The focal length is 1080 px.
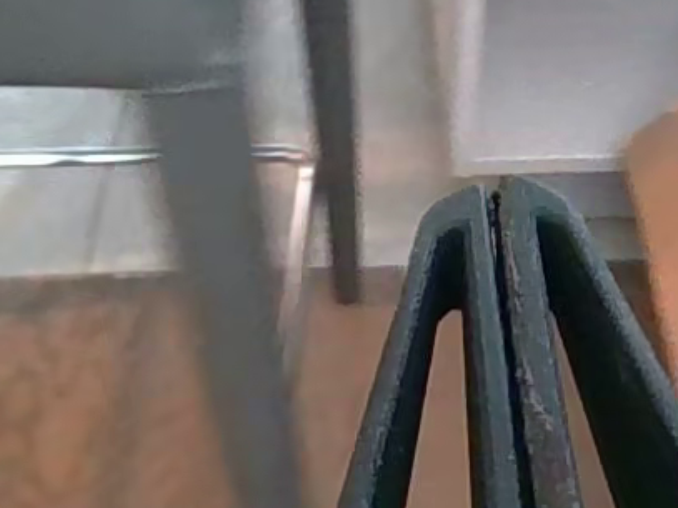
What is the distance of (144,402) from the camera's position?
2.994ft

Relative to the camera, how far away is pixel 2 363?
947 millimetres

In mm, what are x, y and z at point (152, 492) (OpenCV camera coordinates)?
(-143, 186, 849)

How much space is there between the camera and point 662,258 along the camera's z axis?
2.600 ft

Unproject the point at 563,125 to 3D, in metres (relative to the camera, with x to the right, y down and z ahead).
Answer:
(0.208, -0.117, 0.973)

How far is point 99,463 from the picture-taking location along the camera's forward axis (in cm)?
87.2

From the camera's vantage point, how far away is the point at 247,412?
17.90 inches

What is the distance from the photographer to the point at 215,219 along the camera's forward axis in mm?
384

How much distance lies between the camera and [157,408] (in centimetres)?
90.6

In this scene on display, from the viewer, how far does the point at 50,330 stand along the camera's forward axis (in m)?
0.97

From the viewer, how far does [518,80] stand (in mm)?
1023
